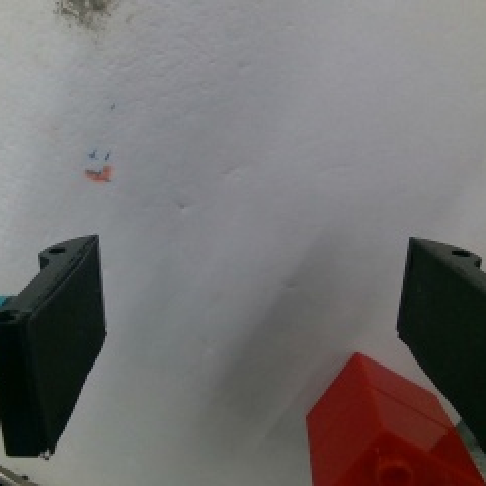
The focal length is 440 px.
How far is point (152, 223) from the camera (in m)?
0.142
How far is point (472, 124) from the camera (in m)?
0.121
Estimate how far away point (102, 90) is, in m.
0.134
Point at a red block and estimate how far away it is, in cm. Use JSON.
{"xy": [387, 430], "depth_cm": 10.9}
